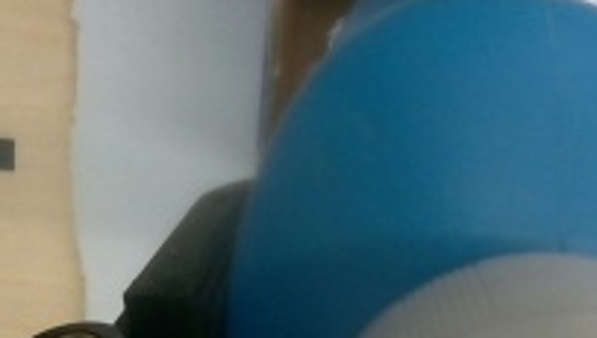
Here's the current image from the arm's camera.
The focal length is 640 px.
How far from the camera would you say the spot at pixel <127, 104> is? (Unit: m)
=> 0.426
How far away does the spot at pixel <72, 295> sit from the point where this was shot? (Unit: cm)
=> 46.8
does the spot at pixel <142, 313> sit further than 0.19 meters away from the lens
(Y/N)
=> N
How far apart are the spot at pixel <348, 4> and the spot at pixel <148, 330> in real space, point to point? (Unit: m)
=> 0.343
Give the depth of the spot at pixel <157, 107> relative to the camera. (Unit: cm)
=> 42.5
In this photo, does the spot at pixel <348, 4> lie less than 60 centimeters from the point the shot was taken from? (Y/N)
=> Y
